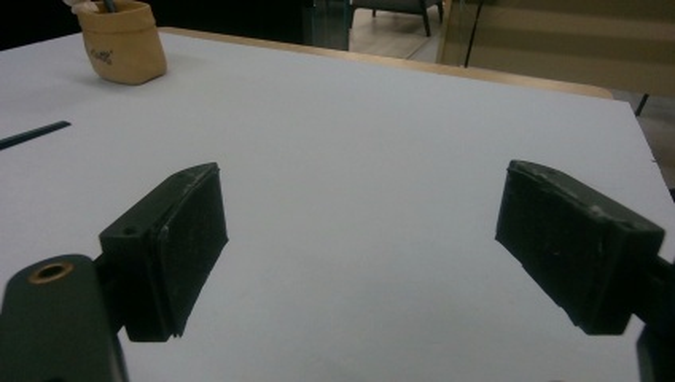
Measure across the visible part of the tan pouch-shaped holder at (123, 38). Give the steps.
True span ≈ 8.2 cm
Edges: (86, 52), (158, 32)
Apparent span = √((158 - 86)² + (52 - 32)²) = 75 px
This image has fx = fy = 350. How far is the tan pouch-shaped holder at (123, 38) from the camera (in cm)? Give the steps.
Depth = focal length · true span / apparent span = 350 · 8.2 / 75 = 38.3 cm
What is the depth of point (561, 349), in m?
0.150
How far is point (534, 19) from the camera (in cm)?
130.9
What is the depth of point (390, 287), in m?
0.178
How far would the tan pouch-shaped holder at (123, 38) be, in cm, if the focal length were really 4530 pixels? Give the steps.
Depth = focal length · true span / apparent span = 4530 · 8.2 / 75 = 495.3 cm
